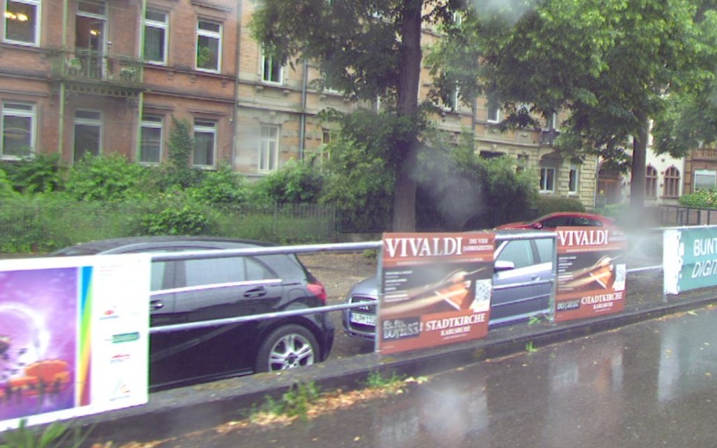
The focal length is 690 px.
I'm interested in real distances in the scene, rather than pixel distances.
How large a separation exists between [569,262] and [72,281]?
4.23 m

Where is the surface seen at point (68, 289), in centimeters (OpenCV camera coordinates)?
(-147, 32, 373)

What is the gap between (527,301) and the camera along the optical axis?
8.71 meters

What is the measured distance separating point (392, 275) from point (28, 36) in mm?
22357

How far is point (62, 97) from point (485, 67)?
14.0 metres

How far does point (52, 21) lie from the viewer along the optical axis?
77.0ft

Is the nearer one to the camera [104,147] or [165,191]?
[165,191]

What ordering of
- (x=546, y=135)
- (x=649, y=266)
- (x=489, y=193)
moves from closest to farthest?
(x=649, y=266) → (x=489, y=193) → (x=546, y=135)

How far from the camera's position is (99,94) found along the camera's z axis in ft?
80.4

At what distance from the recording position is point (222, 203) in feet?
65.1

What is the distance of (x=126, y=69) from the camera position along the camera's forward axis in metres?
23.8

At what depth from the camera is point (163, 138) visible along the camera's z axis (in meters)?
26.1

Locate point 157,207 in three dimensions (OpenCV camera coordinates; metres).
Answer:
(-5.27, -0.43, 18.92)

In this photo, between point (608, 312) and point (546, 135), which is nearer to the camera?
point (608, 312)

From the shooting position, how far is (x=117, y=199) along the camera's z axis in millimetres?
22029

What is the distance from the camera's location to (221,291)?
617 centimetres

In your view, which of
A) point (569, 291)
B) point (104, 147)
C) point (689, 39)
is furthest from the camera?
point (104, 147)

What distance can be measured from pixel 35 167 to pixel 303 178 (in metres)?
8.26

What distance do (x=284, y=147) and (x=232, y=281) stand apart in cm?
2294

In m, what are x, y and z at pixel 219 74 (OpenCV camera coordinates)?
(-5.27, -5.55, 26.91)

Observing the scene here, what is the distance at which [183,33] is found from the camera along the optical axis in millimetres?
26059

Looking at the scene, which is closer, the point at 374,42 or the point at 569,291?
the point at 569,291

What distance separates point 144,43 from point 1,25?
471cm
